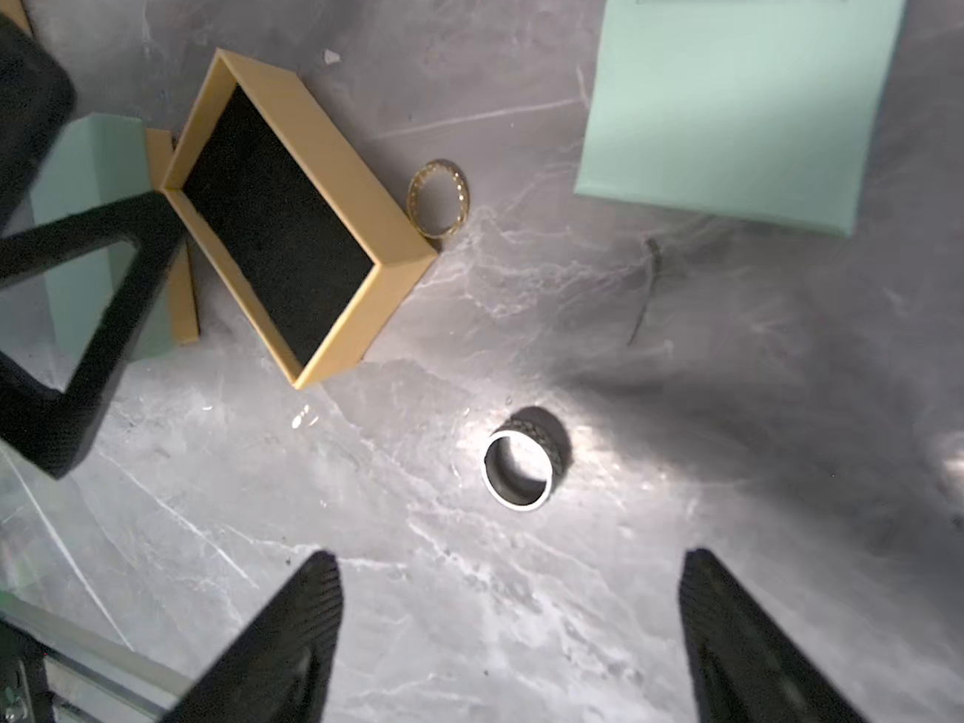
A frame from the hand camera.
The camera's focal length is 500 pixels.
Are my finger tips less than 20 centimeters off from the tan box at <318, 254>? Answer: yes
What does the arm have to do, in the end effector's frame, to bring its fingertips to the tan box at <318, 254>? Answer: 5.0 centimeters left, 3.6 centimeters up, 6.5 centimeters forward
